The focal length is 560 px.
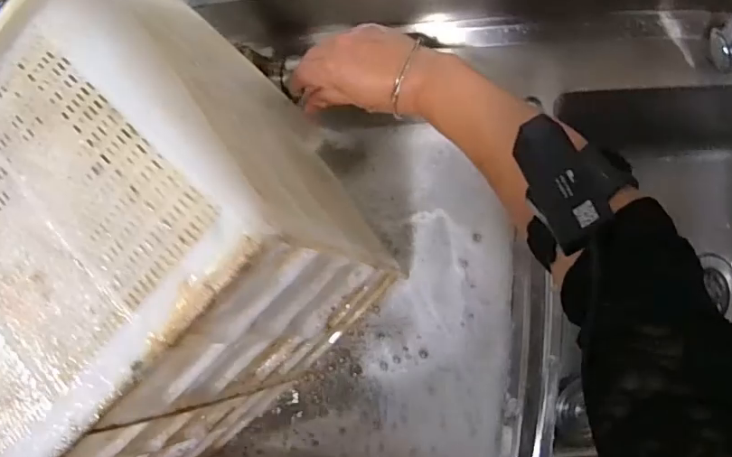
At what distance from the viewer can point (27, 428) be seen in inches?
10.33

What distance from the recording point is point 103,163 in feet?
0.847

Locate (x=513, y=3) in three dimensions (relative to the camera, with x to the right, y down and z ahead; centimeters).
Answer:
(20.2, -27.6, 66.1)

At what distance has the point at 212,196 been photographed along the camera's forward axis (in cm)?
25.2

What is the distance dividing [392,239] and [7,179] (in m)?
0.458

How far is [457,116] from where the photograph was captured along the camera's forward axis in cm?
38.0

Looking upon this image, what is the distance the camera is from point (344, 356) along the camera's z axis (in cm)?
63.8

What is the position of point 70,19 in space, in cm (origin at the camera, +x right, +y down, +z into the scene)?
(-16.4, -11.8, 26.7)

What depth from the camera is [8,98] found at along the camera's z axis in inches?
10.49

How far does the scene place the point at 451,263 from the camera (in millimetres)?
643

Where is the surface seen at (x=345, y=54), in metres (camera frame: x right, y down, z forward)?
(-0.013, -0.138, 0.430)

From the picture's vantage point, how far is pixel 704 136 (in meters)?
0.756

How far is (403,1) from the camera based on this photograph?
0.628m

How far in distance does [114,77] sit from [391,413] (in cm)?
48.3
